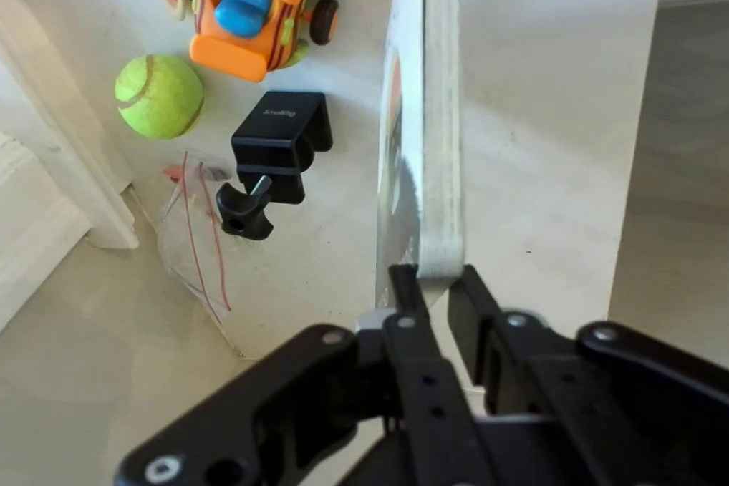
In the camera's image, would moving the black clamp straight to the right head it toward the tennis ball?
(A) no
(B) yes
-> (A)
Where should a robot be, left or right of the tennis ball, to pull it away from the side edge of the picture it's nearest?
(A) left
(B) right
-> (B)
